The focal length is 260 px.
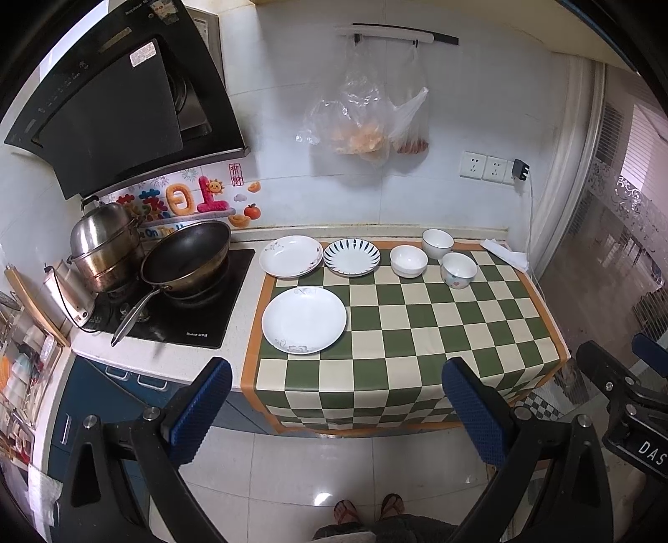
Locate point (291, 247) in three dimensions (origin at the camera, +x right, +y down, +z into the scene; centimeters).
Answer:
(-15.1, -11.7, 83.8)

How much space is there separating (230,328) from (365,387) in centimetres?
37.1

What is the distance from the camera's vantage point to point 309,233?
88.3 cm

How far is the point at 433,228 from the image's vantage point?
875mm

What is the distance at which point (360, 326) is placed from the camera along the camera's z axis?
62.0 centimetres

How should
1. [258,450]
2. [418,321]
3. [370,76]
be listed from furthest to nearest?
[258,450] > [418,321] > [370,76]

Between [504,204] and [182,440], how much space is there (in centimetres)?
104.3

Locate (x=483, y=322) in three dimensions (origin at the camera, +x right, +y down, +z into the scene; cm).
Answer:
(39.8, 10.7, 60.8)

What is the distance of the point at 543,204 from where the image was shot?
0.644 metres

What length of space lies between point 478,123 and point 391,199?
395mm

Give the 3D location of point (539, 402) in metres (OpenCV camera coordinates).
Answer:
(0.850, 0.499, 0.735)

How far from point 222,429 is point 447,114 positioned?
1.632 m

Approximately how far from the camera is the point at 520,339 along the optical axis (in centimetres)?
55.7

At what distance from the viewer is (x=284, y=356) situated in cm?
56.5

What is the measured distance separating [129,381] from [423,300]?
0.951 meters

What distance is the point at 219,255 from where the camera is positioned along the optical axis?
612 millimetres

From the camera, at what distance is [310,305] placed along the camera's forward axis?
67.2cm

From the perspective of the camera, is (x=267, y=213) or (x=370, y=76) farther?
(x=267, y=213)

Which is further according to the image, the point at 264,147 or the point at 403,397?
the point at 264,147

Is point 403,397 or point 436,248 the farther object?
point 436,248

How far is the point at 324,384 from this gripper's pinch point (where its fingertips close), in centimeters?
42.4

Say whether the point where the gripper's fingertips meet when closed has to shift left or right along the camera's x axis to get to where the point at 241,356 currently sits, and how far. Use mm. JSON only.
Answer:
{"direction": "left", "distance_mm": 227}

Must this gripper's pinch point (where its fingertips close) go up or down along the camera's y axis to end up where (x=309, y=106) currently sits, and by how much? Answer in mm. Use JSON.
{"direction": "up", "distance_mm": 463}

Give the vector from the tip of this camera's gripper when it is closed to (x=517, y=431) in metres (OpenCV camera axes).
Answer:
(0.058, 0.013, -0.075)

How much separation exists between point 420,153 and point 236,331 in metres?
0.728

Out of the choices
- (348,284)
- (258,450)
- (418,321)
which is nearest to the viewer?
(418,321)

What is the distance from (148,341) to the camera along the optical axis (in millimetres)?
578
